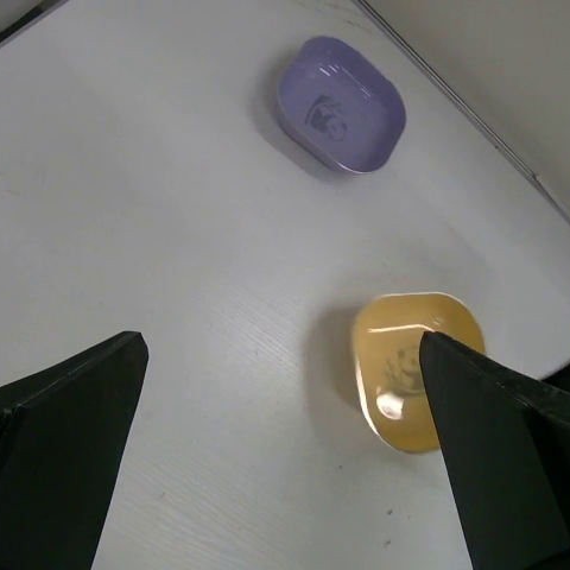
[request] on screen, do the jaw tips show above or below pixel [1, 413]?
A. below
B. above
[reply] B
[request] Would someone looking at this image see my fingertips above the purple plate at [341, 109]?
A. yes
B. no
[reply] B
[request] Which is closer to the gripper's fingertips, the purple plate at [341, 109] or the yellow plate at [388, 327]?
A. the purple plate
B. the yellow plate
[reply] B
